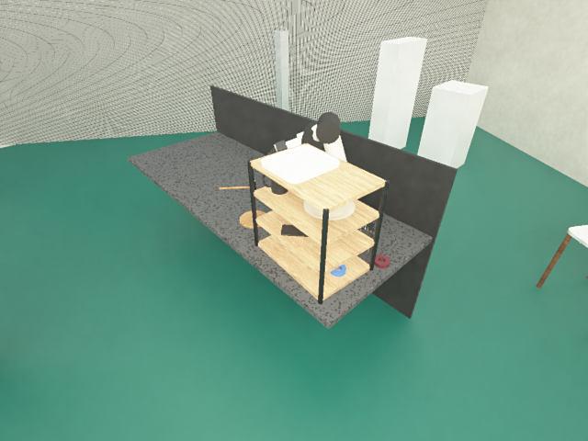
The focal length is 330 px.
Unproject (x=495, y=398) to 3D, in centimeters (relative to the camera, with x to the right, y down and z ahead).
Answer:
(95.4, 84.1, 157.2)

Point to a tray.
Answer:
[299,163]

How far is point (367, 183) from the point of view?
1163 mm

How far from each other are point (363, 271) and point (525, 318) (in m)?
1.257

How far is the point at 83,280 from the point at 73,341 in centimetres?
49.6

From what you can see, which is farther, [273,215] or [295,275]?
[273,215]

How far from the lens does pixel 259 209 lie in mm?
1799

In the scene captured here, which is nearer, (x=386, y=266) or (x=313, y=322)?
(x=386, y=266)

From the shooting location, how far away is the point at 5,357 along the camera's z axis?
1752 millimetres

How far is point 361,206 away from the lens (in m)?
1.294

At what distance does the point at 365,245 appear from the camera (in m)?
1.312

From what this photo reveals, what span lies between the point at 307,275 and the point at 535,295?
164.4 centimetres

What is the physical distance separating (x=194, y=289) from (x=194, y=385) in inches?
25.28

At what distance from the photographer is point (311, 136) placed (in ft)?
4.984

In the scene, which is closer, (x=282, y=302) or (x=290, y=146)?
(x=290, y=146)

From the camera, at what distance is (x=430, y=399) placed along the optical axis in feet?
5.151

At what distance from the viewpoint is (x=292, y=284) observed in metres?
1.354

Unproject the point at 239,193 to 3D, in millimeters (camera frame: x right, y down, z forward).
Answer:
(-319, -158, 1942)
